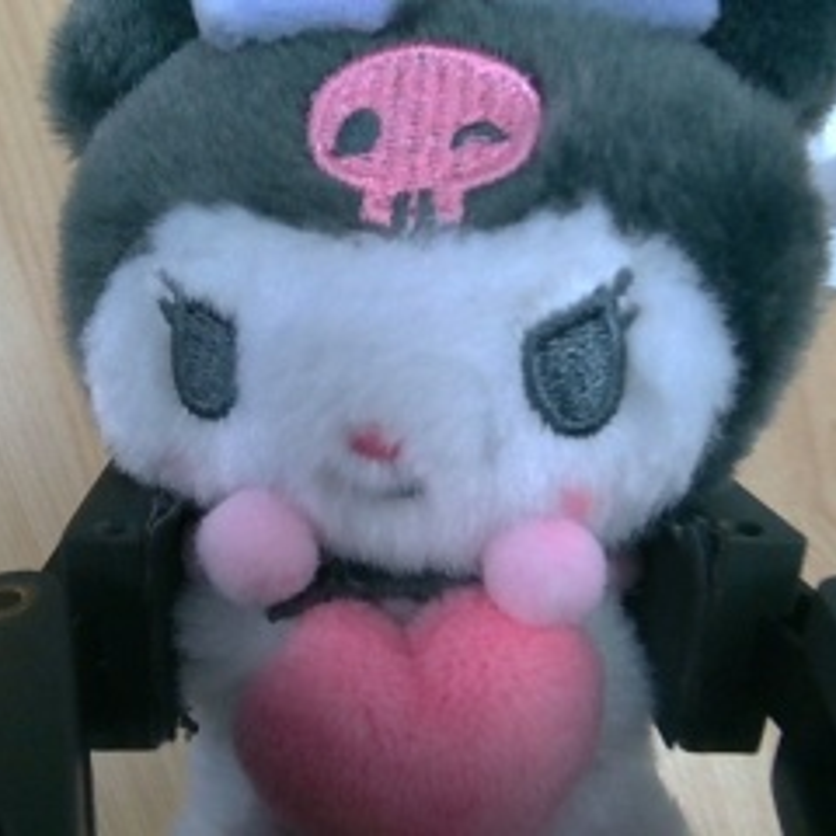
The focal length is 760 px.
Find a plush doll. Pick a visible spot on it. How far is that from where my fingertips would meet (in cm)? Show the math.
Where the fingertips would meet: at (385, 475), depth ≈ 11.2 cm
Plush doll: at (444, 228), depth ≈ 6.6 cm
Ahead = object depth − fingertip depth = 6.6 − 11.2 = -4.6 cm
Right of the fingertips ≈ 0.1 cm
Down from the fingertips ≈ -2.5 cm
Total distance = √(ahead² + right² + down²) = √((-4.6)² + 0.1² + (-2.5)²) = 5.2 cm
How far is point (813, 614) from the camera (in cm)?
6.9
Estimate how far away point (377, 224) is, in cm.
6.7
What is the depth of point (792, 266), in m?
0.066
